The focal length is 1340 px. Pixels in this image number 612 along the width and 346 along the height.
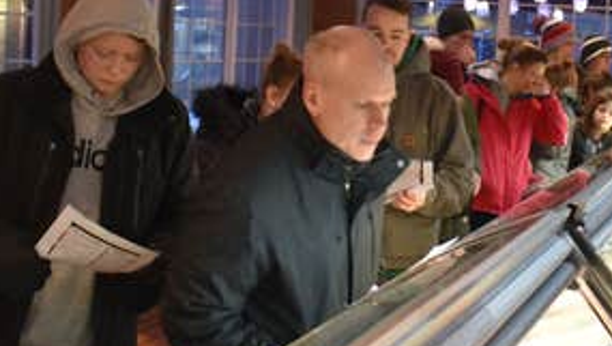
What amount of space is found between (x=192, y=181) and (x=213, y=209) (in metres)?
0.78

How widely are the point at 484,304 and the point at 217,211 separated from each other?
99 cm

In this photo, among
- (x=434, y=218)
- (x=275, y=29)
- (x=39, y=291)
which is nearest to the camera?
(x=39, y=291)

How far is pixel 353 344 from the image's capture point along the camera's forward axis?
1.11 m

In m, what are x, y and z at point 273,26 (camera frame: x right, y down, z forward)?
(-0.37, -1.71, 15.77)

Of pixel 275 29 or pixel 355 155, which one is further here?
pixel 275 29

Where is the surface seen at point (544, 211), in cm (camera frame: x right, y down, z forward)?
(37, 6, 206)

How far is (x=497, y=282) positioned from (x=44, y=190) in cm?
168

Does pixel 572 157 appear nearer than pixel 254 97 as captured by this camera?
No

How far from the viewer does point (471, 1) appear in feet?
51.7

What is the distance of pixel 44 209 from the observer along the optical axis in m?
3.00

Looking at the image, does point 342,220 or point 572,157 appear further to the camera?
point 572,157

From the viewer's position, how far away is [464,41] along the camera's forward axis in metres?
6.05

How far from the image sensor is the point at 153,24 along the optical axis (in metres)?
3.09

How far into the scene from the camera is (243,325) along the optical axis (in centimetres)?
235

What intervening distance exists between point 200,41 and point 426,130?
9.64 m

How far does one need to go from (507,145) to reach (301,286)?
3.25 metres

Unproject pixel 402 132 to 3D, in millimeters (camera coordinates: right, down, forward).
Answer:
(315, -133, 4367)

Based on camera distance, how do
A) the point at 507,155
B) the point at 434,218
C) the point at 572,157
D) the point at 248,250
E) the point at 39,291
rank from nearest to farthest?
the point at 248,250 → the point at 39,291 → the point at 434,218 → the point at 507,155 → the point at 572,157

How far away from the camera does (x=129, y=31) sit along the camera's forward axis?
2990 millimetres

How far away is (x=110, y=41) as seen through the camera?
2990mm

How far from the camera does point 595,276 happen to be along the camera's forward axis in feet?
6.92

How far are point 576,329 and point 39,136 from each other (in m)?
1.37
